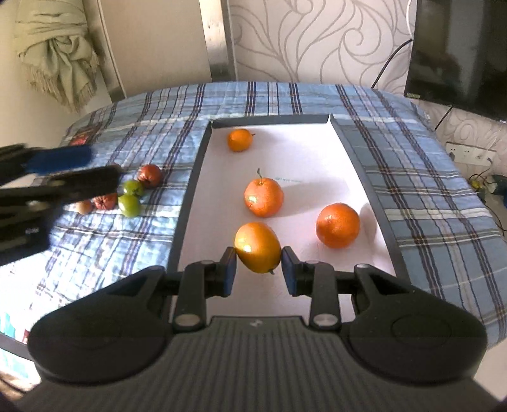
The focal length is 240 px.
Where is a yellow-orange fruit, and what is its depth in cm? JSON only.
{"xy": [258, 247], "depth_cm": 13.4}
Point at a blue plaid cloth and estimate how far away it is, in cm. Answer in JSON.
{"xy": [428, 177], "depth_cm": 27.1}
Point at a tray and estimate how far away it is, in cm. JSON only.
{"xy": [189, 190], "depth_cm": 22.8}
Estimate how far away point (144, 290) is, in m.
0.066
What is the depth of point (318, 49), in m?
0.525
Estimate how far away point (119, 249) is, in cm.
22.5
